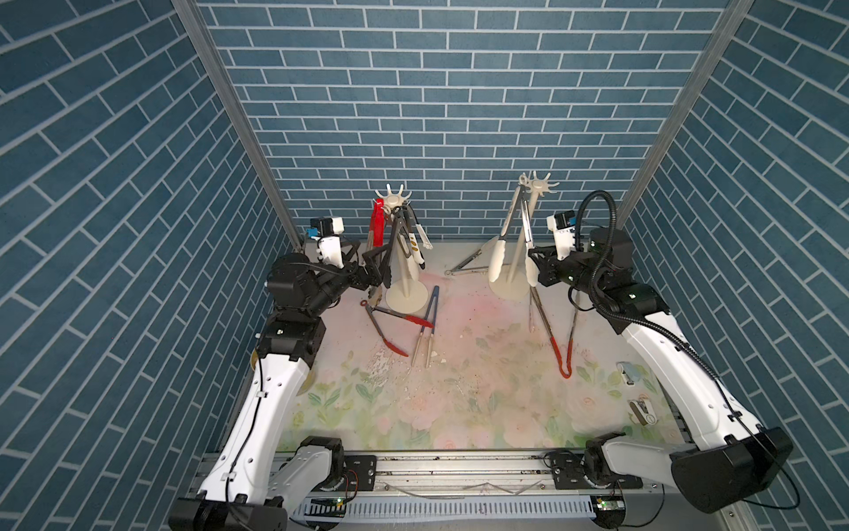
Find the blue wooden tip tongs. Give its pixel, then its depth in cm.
(436, 289), 108.1 cm
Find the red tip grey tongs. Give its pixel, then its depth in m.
(419, 321), 0.999 m
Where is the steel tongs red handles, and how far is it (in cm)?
(567, 374), 90.2 cm
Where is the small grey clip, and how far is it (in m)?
(639, 412), 0.822 m
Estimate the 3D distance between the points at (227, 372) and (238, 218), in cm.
42.2
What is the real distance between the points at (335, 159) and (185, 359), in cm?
65.4
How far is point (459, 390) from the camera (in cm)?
87.9
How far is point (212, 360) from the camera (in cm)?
80.0
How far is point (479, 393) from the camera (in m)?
0.872
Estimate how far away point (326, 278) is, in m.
0.574
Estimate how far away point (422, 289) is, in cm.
109.1
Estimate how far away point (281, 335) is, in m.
0.499
